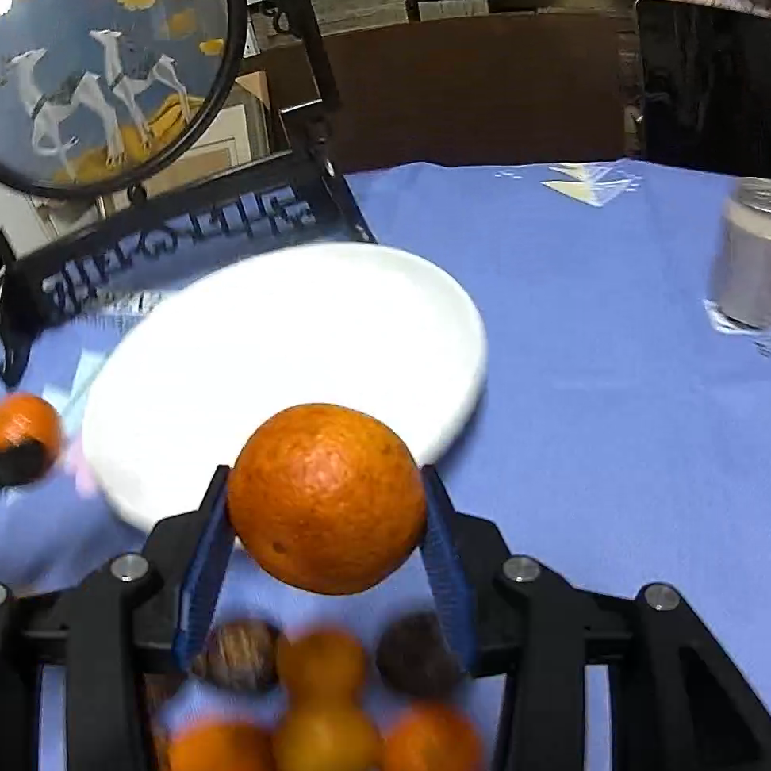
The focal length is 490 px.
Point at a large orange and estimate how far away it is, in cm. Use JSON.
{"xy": [325, 497], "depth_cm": 9.5}
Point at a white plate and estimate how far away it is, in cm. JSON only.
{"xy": [370, 329], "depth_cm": 33.1}
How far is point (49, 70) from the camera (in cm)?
32.6
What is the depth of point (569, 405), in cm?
24.8
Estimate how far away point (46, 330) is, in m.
0.477
